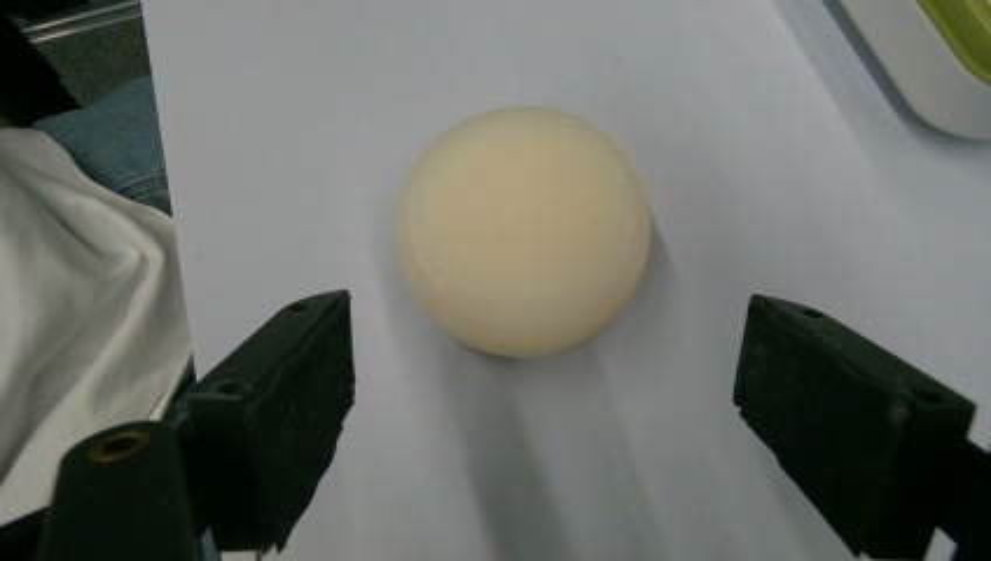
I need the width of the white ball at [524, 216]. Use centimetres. around 6.2 centimetres
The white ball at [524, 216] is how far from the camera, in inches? around 4.8 inches
